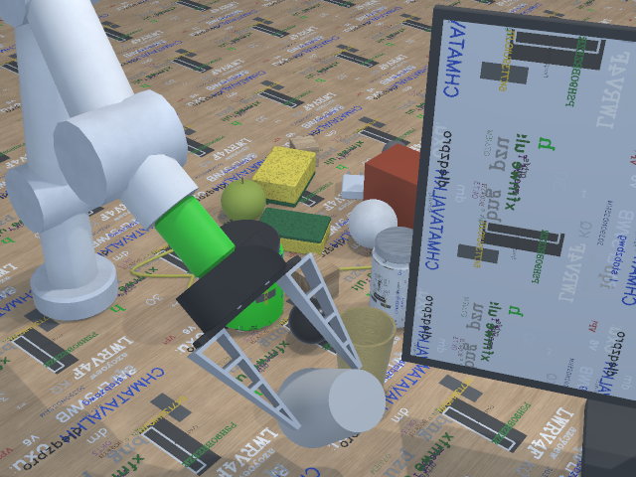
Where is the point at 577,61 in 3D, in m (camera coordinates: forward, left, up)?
(0.690, -0.203, 0.139)

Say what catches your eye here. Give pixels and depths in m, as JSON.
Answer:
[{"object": "sponge", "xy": [285, 175], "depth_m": 1.287}, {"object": "cup", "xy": [331, 404], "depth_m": 0.736}]

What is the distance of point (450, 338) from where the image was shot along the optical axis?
2.889ft

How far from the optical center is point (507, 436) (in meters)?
0.929

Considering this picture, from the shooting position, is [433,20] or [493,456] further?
[493,456]

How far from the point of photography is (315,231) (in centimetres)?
119.0

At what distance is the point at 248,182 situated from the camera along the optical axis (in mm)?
1234

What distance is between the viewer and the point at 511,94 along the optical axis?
721mm

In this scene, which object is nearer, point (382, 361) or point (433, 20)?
point (433, 20)

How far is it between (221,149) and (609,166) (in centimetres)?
80.5

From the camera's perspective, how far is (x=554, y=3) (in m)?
2.001

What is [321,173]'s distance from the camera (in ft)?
4.491

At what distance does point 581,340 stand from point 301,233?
1.492ft

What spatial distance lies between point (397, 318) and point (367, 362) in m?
0.149

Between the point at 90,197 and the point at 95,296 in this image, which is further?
the point at 95,296

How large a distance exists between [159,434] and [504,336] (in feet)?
1.216

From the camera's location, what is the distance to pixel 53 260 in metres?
1.046

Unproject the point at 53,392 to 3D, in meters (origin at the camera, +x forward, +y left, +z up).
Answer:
(0.974, 0.292, -0.170)
